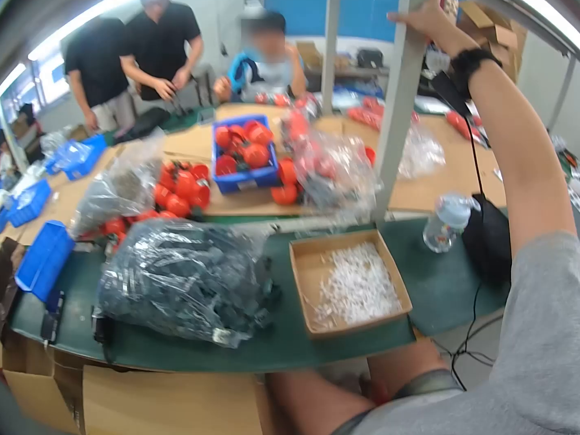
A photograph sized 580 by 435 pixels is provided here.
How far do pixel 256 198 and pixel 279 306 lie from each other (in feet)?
1.025

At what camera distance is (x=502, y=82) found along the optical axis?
157mm

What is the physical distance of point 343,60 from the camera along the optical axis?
72.60 inches

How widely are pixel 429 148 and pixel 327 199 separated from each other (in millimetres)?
371

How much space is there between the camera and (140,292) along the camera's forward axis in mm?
357

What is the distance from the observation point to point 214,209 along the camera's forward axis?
2.101ft

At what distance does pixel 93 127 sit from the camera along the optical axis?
1.286 meters

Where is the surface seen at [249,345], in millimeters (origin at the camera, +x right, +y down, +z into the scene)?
(-75, 217, 388)

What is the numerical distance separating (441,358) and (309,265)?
40.7 cm

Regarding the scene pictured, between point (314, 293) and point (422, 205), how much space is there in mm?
487

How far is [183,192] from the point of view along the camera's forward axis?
59.2cm

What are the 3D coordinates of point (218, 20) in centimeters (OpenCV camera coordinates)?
(-73.2, -181.5, 172.4)

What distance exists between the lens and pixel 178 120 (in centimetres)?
113.1

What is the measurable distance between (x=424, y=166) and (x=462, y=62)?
48.4cm

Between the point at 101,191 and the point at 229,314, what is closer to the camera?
the point at 229,314

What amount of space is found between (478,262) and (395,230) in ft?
0.753

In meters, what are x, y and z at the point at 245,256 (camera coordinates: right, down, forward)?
(-0.087, 0.075, 0.475)

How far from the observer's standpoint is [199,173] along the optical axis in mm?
729

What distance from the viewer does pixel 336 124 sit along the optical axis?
3.120 feet
